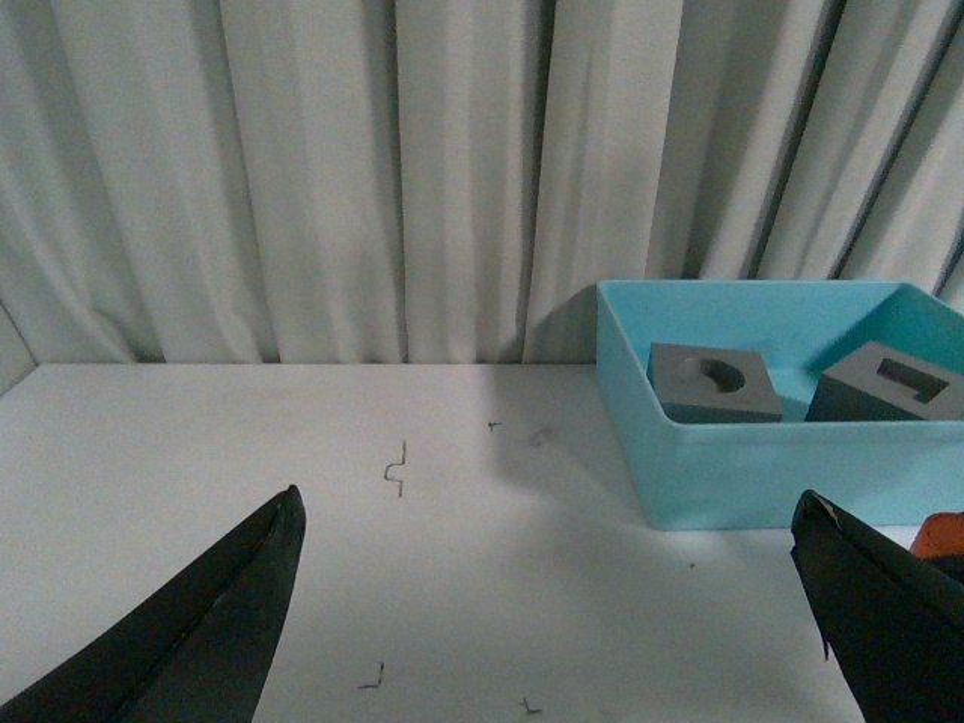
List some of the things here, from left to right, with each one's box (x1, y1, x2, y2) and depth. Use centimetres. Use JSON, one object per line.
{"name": "white curtain", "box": [0, 0, 964, 386], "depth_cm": 50.9}
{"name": "light blue bin", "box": [596, 280, 964, 529], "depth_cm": 40.5}
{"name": "dark gray block", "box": [648, 343, 782, 423], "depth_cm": 46.6}
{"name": "dark gray block", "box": [806, 342, 964, 422], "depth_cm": 46.5}

